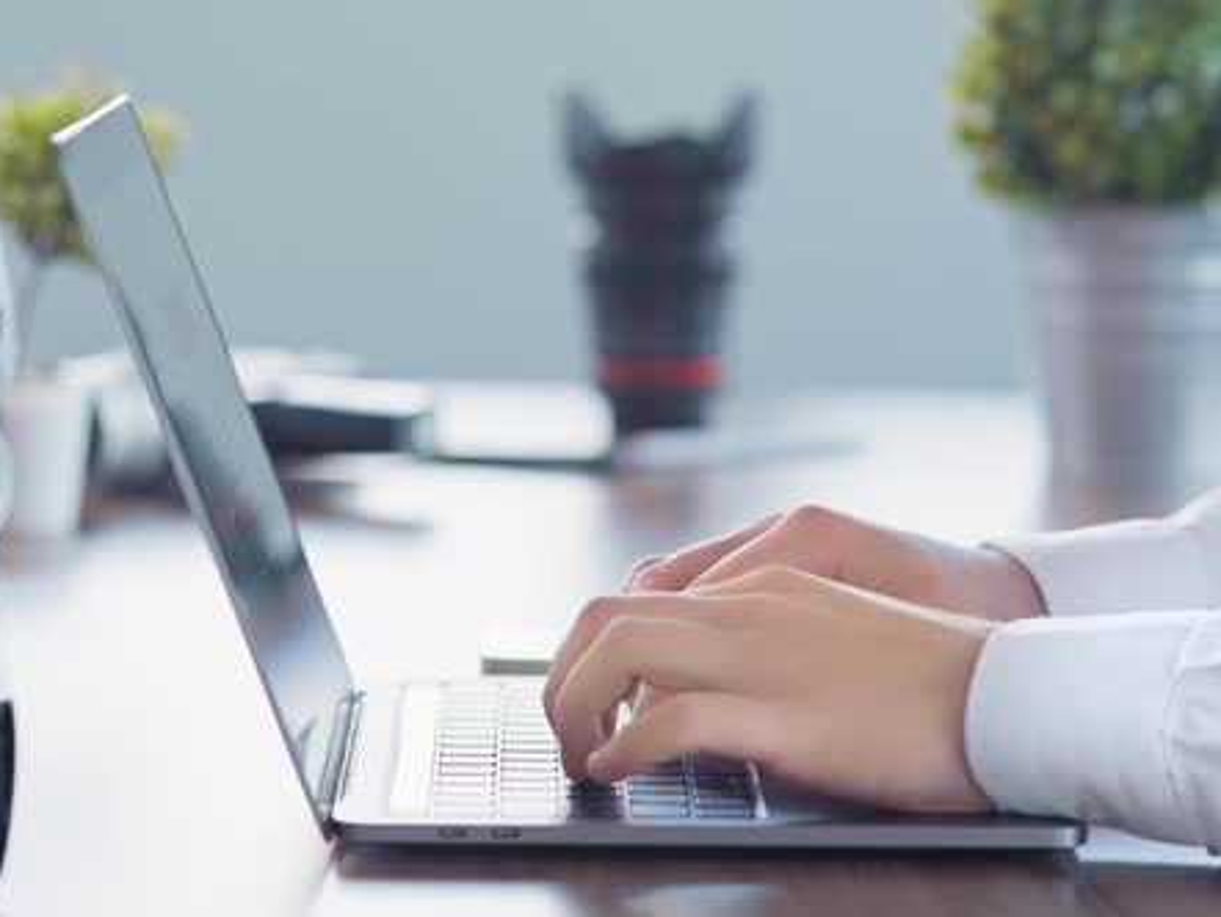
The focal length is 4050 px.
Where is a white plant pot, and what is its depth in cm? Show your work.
Position in the image: (48, 454)
Opposite edges: (45, 379), (48, 537)
Size in pixels = √((48 − 45)² + (537 − 379)²) = 158 px
True size ≈ 7.1 cm
Distance = focal length × true size / size in pixels = 4050 × 7.1 / 158 = 182.0 cm
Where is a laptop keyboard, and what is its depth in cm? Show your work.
Position in the image: (534, 780)
Opposite edges: (437, 744), (763, 810)
Size in pixels = √((763 − 437)² + (810 − 744)²) = 333 px
True size ≈ 10.5 cm
Distance = focal length × true size / size in pixels = 4050 × 10.5 / 333 = 127.7 cm
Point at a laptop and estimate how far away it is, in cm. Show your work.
Position in the image: (302, 653)
Opposite edges: (53, 139), (1073, 843)
Size in pixels = √((1073 − 53)² + (843 − 139)²) = 1239 px
True size ≈ 38.6 cm
Distance = focal length × true size / size in pixels = 4050 × 38.6 / 1239 = 126.2 cm
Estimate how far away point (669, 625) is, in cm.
126.4
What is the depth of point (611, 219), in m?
2.14
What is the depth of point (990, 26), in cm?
204.8
